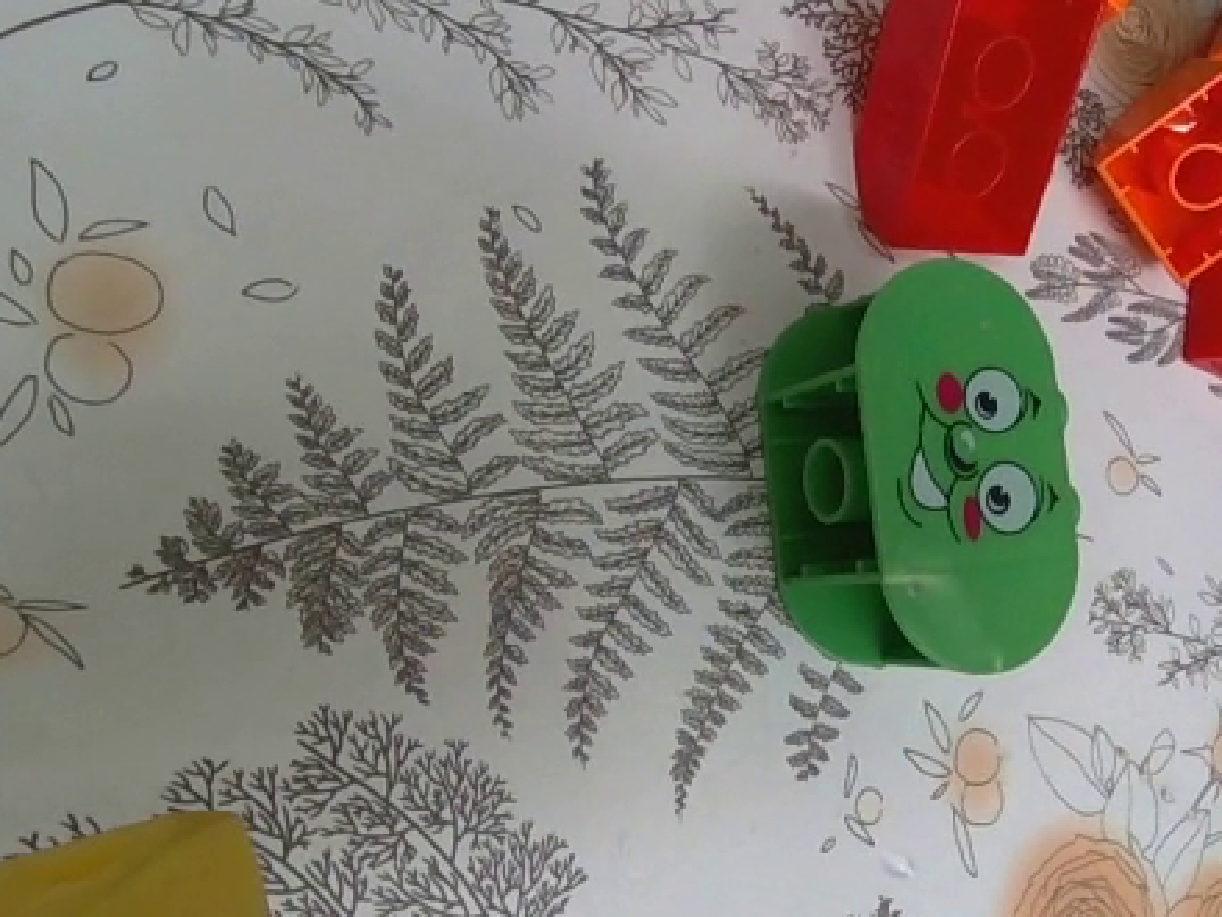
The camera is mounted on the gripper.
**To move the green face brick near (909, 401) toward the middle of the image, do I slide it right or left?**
left

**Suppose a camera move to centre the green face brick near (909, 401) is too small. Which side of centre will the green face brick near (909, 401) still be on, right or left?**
right

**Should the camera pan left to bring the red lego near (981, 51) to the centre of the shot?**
no

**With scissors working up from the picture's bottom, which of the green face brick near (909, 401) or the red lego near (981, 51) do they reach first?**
the green face brick

